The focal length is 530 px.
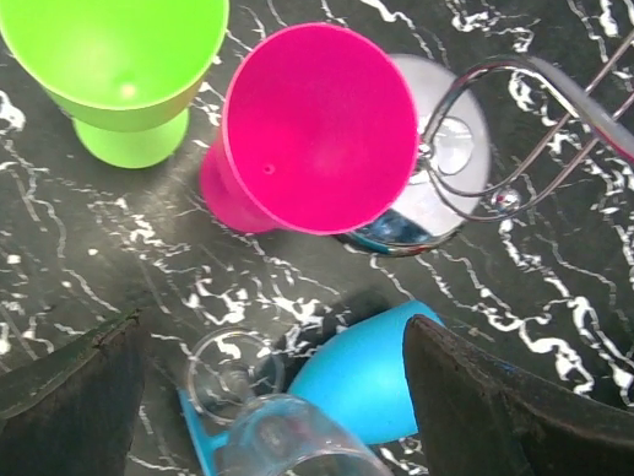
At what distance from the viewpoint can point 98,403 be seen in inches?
4.13

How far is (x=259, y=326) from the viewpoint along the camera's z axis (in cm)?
37.3

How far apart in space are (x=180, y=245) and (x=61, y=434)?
277 mm

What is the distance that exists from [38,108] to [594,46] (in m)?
0.438

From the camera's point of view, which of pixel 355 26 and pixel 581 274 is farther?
pixel 581 274

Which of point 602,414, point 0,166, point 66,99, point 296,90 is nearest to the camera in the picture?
point 602,414

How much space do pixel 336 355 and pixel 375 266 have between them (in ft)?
0.292

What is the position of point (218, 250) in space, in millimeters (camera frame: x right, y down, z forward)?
(-69, 9, 366)

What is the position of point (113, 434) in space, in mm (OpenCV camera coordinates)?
(-46, 44, 115)

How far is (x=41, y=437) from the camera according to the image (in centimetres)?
8.0

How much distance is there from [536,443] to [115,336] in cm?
8.8

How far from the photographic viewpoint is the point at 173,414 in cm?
35.4

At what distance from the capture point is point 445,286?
0.417 m

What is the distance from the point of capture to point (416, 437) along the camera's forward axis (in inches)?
16.08

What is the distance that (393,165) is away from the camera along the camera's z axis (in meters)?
0.240

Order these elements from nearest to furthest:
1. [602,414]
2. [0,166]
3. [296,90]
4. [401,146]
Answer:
[602,414] < [401,146] < [296,90] < [0,166]

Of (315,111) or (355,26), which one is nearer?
(315,111)

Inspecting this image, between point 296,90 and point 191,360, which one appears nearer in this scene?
point 296,90

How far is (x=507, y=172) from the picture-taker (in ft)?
1.427

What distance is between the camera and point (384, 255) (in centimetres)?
40.2

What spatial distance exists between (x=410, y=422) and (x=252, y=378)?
0.371 ft

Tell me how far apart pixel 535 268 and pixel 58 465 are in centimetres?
41.9

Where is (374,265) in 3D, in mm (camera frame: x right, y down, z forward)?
(42, 21, 400)
